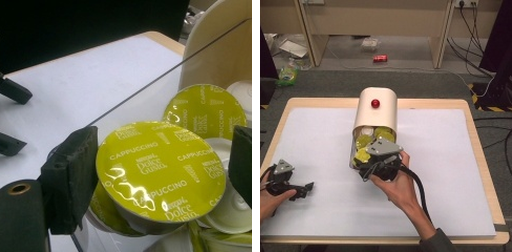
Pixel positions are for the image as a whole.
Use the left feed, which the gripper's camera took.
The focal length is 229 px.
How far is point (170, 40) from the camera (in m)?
0.535
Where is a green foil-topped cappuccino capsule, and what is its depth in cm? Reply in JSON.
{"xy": [160, 170], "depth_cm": 8.4}
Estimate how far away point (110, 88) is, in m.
0.378
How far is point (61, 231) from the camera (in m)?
0.070
